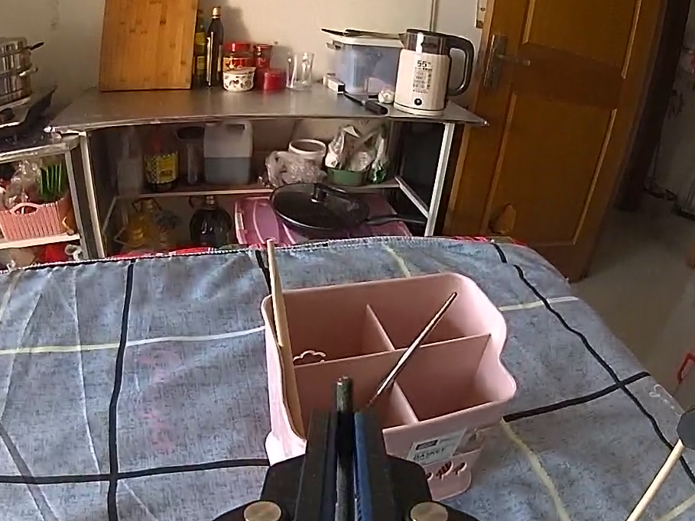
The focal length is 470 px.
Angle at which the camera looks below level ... 32 deg
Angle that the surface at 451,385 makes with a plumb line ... 9 deg
